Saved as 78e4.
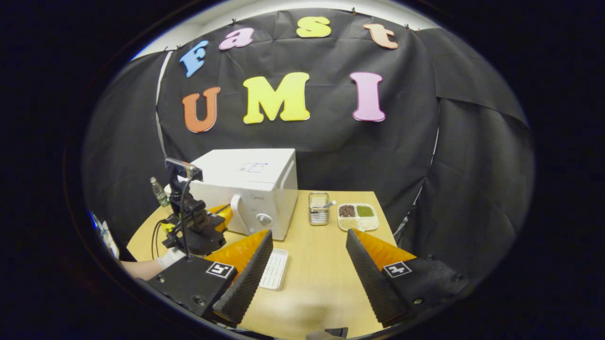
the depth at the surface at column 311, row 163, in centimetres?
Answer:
80.3
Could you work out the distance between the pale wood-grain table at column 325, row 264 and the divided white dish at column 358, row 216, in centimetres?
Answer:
27.3
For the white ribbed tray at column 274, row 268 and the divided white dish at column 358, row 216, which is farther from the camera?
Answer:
divided white dish
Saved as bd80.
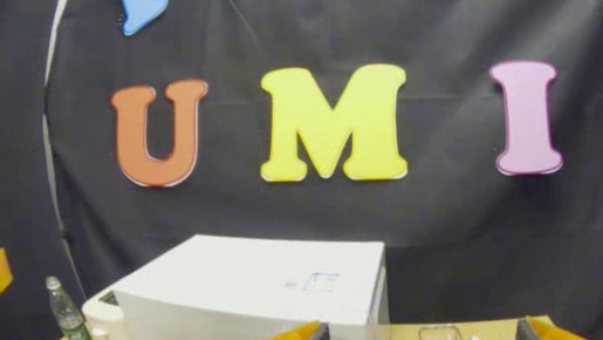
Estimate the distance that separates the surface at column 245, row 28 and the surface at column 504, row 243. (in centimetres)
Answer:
90.5
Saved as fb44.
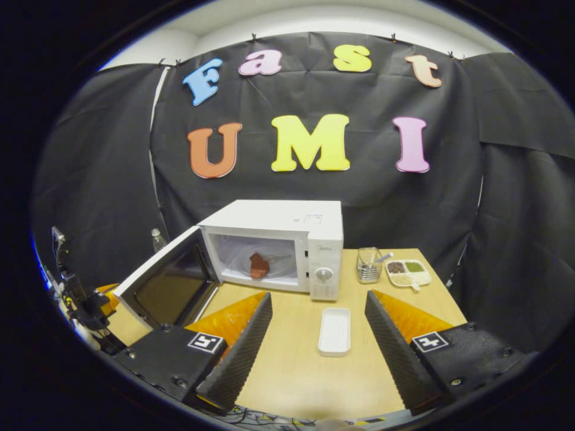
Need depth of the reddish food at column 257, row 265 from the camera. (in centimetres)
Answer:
66.0
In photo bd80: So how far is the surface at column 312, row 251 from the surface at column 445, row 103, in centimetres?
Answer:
48.7
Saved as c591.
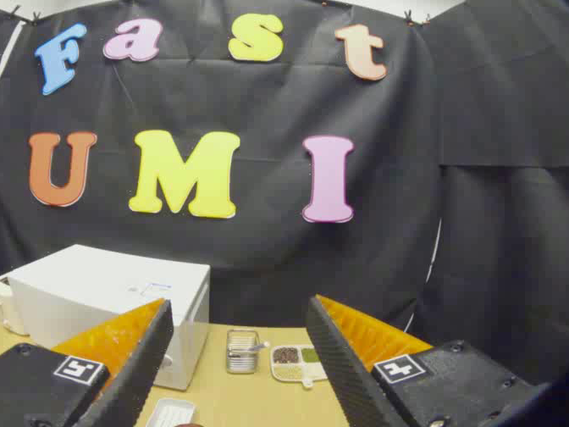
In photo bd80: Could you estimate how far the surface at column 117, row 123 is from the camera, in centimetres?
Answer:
103.0
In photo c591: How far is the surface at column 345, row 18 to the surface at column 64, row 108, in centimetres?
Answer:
115.3
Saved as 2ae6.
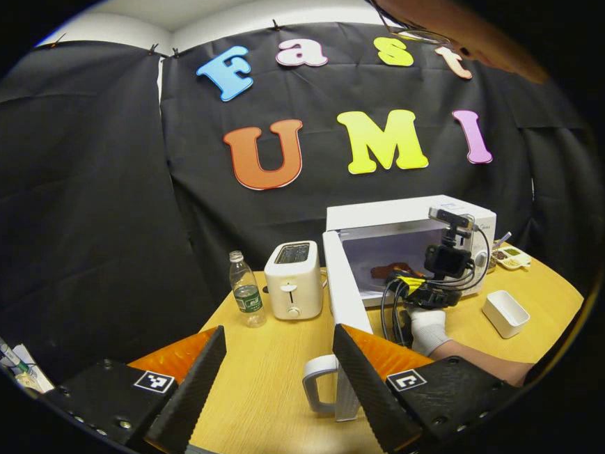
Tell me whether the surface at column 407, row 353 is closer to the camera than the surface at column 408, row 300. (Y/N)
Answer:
Y
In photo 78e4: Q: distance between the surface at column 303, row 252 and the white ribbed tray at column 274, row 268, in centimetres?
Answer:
11.7
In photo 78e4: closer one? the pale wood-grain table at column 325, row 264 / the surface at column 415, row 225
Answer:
pale wood-grain table at column 325, row 264
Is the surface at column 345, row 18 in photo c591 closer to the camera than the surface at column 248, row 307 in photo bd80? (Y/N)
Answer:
N
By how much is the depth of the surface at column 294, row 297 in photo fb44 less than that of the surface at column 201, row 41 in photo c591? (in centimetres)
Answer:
17.7
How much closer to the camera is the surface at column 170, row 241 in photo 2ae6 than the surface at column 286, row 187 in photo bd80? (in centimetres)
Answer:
24.6
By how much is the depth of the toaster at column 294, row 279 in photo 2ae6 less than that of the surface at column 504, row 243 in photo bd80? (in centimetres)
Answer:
33.1
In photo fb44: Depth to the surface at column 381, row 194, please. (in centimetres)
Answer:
78.8
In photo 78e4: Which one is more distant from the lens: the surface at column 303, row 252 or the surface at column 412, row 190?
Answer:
surface at column 412, row 190
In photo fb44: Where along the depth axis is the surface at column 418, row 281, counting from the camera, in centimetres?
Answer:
51.9
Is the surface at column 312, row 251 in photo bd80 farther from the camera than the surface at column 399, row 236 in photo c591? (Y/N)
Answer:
N
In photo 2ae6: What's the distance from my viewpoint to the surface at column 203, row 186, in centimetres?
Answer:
75.1
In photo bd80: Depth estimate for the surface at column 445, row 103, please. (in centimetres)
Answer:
81.5
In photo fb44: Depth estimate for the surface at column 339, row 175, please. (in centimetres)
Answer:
83.4
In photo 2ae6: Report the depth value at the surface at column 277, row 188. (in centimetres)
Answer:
79.3
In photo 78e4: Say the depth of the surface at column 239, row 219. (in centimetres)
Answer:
38.6
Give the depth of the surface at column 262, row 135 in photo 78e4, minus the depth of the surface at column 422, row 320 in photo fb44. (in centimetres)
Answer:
70.4
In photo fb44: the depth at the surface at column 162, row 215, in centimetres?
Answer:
103.3
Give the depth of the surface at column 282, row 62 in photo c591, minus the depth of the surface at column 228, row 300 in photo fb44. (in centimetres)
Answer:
23.4
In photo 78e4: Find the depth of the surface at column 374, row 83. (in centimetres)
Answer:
54.1
